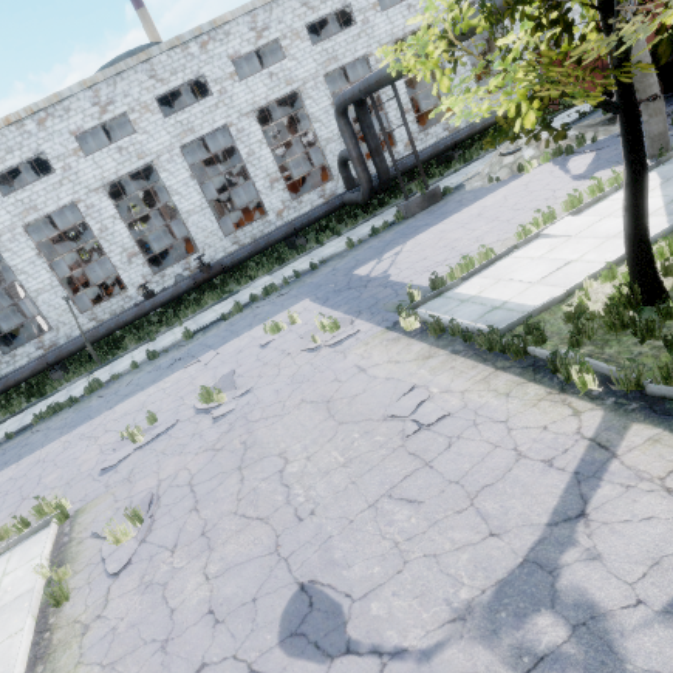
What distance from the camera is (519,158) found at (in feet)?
66.6

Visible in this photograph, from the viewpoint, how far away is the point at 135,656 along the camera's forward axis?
5.64 meters

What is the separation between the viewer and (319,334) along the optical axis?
1324 centimetres

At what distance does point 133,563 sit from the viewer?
24.1 ft

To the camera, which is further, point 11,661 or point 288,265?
point 288,265

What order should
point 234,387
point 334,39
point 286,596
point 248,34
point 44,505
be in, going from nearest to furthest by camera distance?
point 286,596 < point 44,505 < point 234,387 < point 248,34 < point 334,39

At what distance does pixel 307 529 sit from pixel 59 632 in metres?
4.02

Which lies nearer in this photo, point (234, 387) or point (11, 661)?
point (11, 661)

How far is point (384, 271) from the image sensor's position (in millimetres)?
15923

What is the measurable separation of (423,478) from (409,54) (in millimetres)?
6075

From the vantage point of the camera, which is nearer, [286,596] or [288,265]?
[286,596]

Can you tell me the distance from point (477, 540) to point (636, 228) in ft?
17.5

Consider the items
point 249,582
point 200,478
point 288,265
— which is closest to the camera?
point 249,582

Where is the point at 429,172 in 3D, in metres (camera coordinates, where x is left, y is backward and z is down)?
(-4.59, -27.19, -8.35)

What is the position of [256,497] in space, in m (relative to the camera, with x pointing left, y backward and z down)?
(1.33, -7.73, 2.62)

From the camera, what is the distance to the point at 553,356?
7949 mm

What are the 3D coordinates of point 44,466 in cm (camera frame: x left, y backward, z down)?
(824, -1281, 365)

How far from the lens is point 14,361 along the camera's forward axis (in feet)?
81.3

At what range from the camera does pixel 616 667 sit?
3926 mm

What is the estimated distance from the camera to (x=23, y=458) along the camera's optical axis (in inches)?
555

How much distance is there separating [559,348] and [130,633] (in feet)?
24.9

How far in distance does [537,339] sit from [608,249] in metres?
3.64

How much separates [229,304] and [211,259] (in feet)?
26.2
